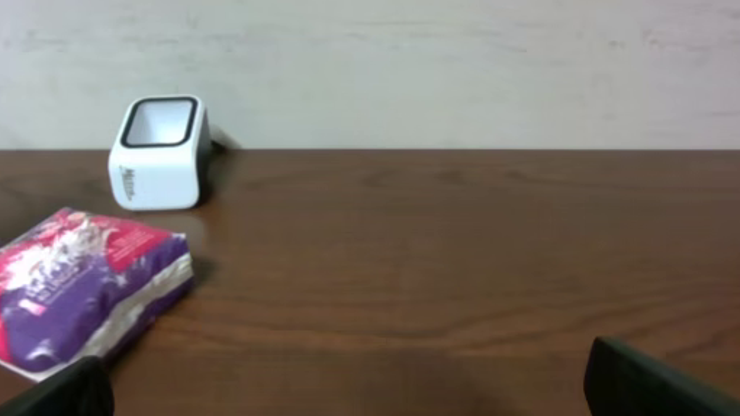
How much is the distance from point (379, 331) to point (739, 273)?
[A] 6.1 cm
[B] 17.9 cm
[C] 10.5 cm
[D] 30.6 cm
D
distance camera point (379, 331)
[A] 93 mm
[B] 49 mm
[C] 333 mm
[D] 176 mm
C
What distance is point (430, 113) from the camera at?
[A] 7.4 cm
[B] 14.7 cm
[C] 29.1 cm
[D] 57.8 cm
D
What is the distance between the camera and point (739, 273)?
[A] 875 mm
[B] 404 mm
B
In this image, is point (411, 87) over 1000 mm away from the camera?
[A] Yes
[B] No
B
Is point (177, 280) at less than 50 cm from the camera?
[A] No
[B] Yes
B
